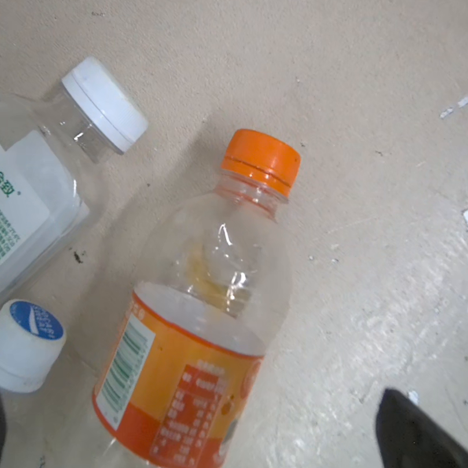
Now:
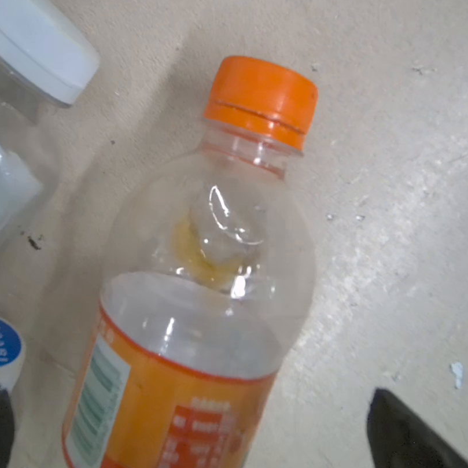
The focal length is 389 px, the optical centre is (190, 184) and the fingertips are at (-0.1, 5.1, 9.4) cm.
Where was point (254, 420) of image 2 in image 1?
[242, 394]
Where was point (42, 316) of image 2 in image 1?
[77, 317]
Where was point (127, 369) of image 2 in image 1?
[152, 336]
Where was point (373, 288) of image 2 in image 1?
[344, 319]
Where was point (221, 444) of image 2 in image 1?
[215, 402]
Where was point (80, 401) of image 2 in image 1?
[111, 366]
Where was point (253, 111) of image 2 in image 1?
[254, 165]
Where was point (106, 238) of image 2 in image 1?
[138, 253]
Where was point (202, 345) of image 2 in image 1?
[207, 326]
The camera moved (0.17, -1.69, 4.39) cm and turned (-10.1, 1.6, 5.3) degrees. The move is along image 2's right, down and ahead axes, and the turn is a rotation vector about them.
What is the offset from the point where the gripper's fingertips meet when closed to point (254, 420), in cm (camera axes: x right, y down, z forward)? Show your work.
In image 1: (242, 394)
Lens distortion: small
Without the rotation = (242, 394) rotated by (10.1, -1.6, -5.3) degrees = (242, 307)
Disparity in y = 307 - 420 = -113 px
Pixels from centre = 307 - 184 = 123 px
Depth = (focal length · move down - pixels from centre · move ahead) / disparity = (389 · (-1.69) - 123 · 4.39) / (-113) = (-657.41 - 539.97) / (-113) = -1197.38 / (-113) = 10.6 cm
Right of the camera ≈ 1.8 cm
Down from the camera ≈ 6.0 cm
From the fingertips = (right, down, depth) - fingertips = (1.8, 6.0, 10.6) - (-0.1, 5.1, 9.4) = (1.9, 0.9, 1.2) cm
Would closing now pinch that exact spot? maybe
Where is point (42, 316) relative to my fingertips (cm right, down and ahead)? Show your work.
In image 1: (77, 317)
Lens distortion: small
Without the rotation = (77, 317) rotated by (10.1, -1.6, -5.3) degrees = (80, 255)
Disparity in y = 255 - 316 = -61 px
Pixels from centre = 255 - 184 = 71 px
Depth = (focal length · move down - pixels from centre · move ahead) / disparity = (389 · (-1.69) - 71 · 4.39) / (-61) = (-657.41 - 311.69) / (-61) = -969.1 / (-61) = 15.9 cm
Right of the camera ≈ -6.0 cm
Down from the camera ≈ 5.0 cm
From the fingertips = (right, down, depth) - fingertips = (-6.0, 5.0, 15.9) - (-0.1, 5.1, 9.4) = (-5.9, -0.1, 6.5) cm
Would closing now pinch that exact spot? no
